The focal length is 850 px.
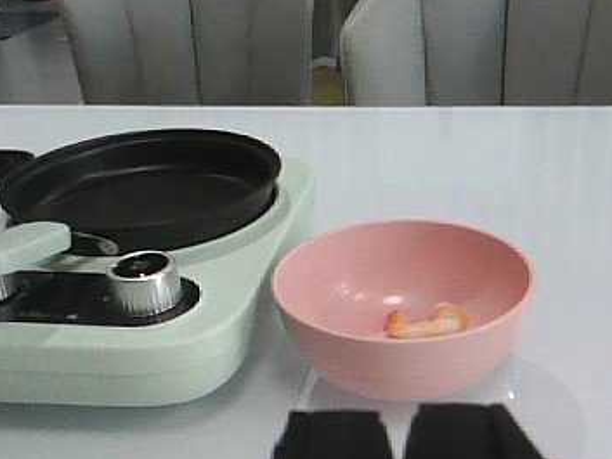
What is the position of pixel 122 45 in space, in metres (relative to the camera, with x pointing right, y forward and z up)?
(-0.363, 1.746, 0.365)

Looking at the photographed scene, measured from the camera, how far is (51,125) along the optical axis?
0.902 m

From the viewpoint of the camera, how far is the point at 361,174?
72.9cm

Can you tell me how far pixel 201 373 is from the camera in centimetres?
39.7

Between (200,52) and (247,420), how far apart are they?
1.476 metres

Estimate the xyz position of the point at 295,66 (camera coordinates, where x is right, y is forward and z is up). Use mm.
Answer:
(-20, 1716, 325)

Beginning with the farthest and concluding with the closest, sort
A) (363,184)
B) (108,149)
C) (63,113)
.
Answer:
(63,113) > (363,184) > (108,149)

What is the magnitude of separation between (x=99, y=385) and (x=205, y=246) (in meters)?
0.102

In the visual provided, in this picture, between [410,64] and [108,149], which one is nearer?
[108,149]

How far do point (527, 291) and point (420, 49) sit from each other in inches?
37.61

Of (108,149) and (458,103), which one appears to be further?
(458,103)

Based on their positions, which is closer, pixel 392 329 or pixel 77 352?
pixel 77 352

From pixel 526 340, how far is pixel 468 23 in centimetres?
91.9

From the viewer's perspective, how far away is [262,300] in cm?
43.7

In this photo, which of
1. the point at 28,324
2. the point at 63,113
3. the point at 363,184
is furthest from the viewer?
the point at 63,113

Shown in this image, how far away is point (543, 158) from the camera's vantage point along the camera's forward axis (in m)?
0.738

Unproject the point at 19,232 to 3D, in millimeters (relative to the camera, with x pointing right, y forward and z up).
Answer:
(-134, 416, -2)

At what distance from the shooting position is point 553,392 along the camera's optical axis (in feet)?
1.398

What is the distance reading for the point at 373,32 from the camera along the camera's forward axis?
4.153ft

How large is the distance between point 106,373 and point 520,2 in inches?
41.87

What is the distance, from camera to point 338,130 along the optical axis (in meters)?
0.840

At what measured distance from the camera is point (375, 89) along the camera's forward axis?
1.274 meters

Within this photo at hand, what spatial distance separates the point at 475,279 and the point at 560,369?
0.217ft
